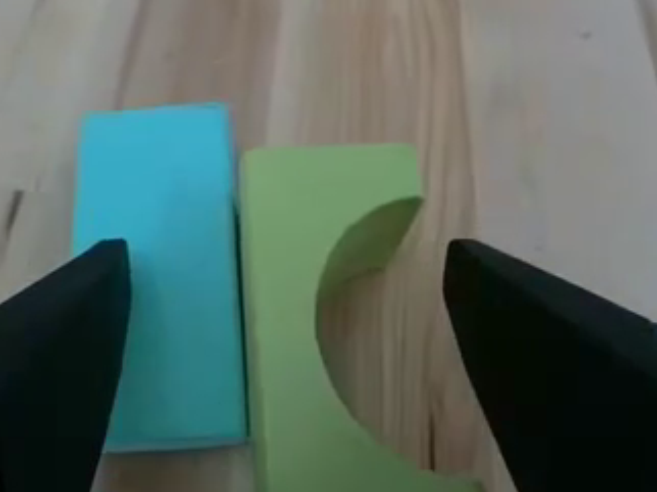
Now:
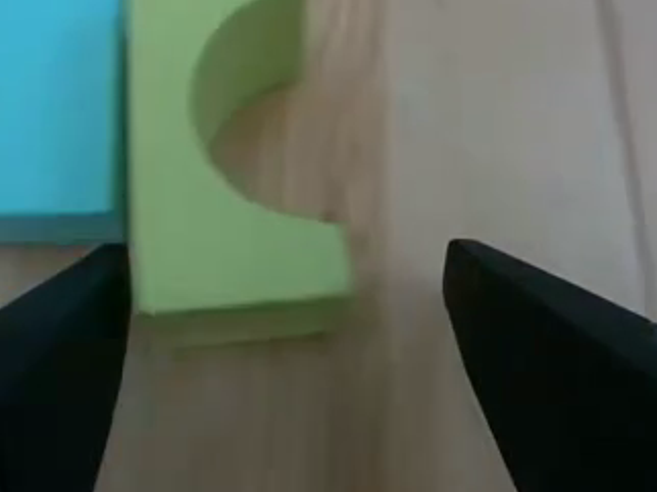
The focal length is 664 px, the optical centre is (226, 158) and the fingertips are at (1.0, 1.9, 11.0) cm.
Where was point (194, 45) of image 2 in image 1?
[320, 257]
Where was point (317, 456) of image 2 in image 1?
out of view
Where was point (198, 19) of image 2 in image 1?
[322, 225]
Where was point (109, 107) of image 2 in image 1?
[231, 313]
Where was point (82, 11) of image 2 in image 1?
[191, 190]
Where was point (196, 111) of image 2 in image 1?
[314, 321]
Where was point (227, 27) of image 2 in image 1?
[349, 234]
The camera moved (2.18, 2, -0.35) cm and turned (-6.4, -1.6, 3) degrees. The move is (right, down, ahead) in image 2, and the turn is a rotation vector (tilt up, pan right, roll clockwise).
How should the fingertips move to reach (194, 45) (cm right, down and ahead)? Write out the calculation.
In image 1: (320, 257)
Lens distortion: small
Without the rotation = (320, 257) rotated by (6.4, 1.6, -3) degrees = (341, 177)
Disparity in x = 341 - 194 = 147 px
Pixels from centre = 341 - 226 = 115 px
Depth = (focal length * move right - pixels from centre * move ahead) / disparity = (664 * 2.18 - 115 * (-0.35)) / 147 = (1447.52 - (-40.25)) / 147 = 1487.77 / 147 = 10.1 cm
Right of the camera = (x - centre x) * depth / focal length = (194 - 226) * 10.1 / 664 = -0.5 cm
Down from the camera = (y - centre y) * depth / focal length = (45 - 158) * 10.1 / 664 = -1.7 cm
Offset = (right, down, depth) - fingertips = (-0.5, -1.7, 10.1) - (1.0, 1.9, 11.0) = (-1.5, -3.6, -0.9) cm
Between the fingers? no
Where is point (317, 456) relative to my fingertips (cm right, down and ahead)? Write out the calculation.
In image 1: out of view, so can't triangulate
Depth by eye ~ 10.3 cm
Right of the camera = (x - centre x) * depth / focal length = (317 - 226) * 10.3 / 664 = 1.4 cm
Down from the camera = (y - centre y) * depth / focal length = (456 - 158) * 10.3 / 664 = 4.6 cm
Offset = (right, down, depth) - fingertips = (1.4, 4.6, 10.3) - (1.0, 1.9, 11.0) = (0.4, 2.7, -0.7) cm
Between the fingers? no
